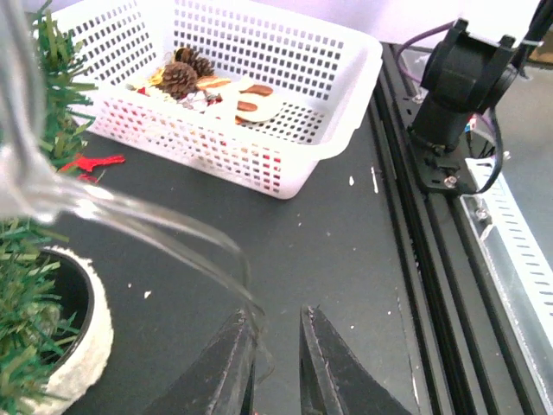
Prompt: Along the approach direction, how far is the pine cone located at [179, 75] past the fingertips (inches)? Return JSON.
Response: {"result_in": 15.7}

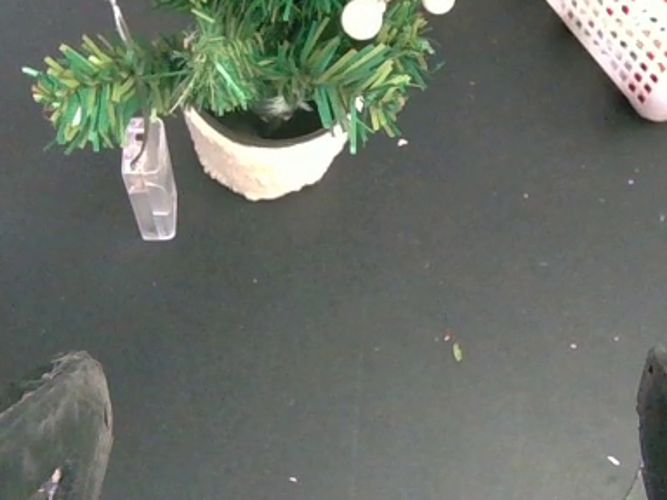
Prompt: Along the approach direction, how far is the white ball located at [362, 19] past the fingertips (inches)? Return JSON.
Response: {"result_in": 7.1}

